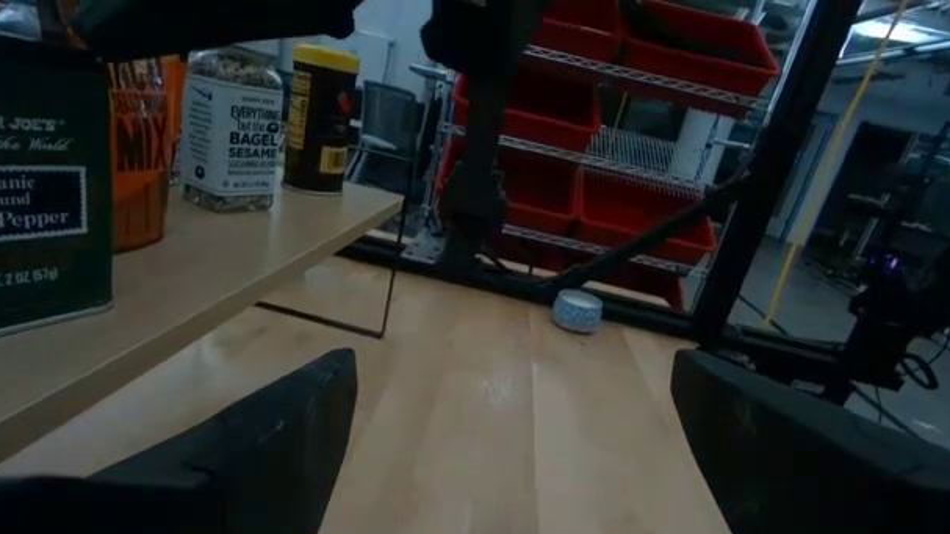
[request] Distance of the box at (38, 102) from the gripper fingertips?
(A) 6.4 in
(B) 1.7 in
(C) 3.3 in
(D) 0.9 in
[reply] A
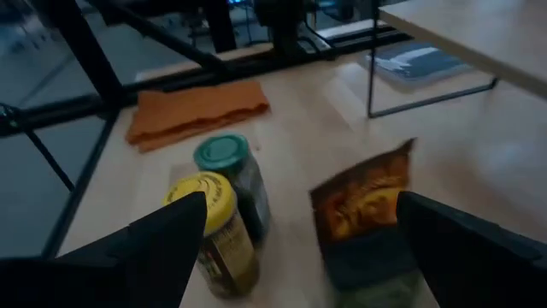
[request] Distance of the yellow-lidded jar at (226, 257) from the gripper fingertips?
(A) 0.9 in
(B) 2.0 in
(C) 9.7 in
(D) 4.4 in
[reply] D
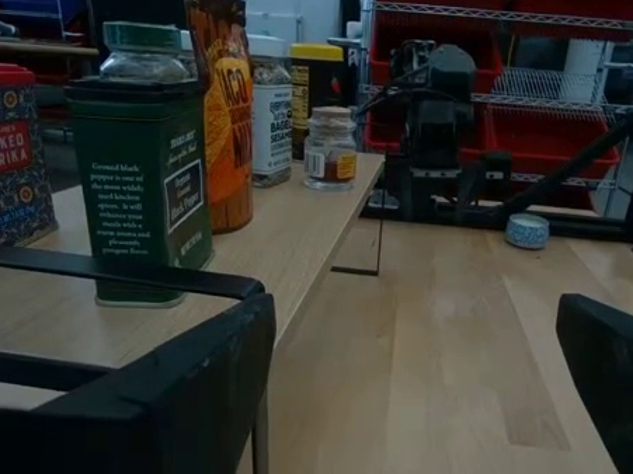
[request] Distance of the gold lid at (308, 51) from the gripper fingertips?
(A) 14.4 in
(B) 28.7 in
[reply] A
